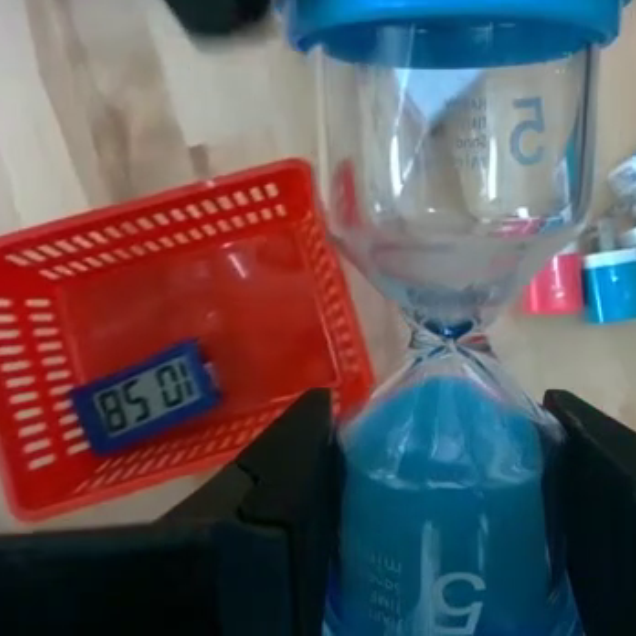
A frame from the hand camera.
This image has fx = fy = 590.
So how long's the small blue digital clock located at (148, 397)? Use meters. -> 0.061
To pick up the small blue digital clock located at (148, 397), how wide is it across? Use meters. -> 0.033
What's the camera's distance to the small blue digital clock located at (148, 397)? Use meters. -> 0.276
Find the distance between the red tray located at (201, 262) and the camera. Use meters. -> 0.293
